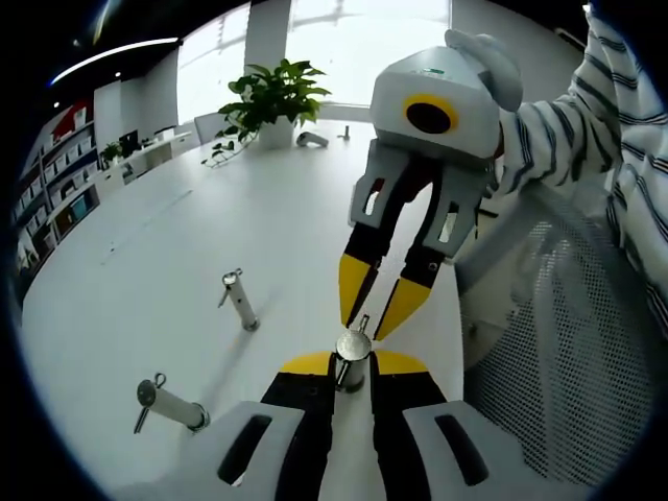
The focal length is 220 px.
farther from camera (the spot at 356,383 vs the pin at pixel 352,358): The spot at 356,383.
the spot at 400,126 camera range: 0.104 meters.
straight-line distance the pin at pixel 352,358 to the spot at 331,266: 0.154 meters.
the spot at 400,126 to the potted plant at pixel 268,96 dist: 0.749 meters.
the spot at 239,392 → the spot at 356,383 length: 0.095 meters.
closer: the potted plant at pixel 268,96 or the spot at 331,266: The spot at 331,266.
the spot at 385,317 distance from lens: 0.133 meters.
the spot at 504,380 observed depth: 0.152 meters.
